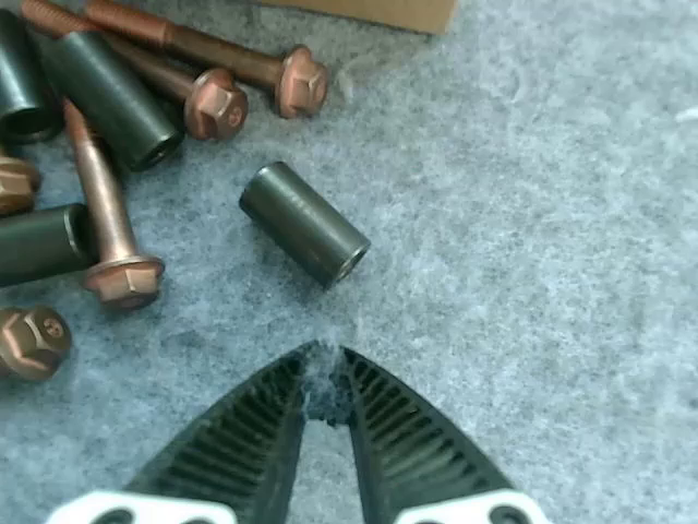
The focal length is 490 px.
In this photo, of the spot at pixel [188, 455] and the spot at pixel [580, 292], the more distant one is the spot at pixel [580, 292].
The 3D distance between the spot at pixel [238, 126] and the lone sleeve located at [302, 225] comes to 40 mm.
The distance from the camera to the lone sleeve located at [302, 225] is 127 mm.
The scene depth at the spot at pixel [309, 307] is 139 mm.
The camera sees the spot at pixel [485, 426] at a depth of 136 mm.
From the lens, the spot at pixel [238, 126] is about 143 mm away.
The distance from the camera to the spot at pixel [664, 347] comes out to 142 mm.
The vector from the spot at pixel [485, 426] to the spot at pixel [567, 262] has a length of 53 mm.
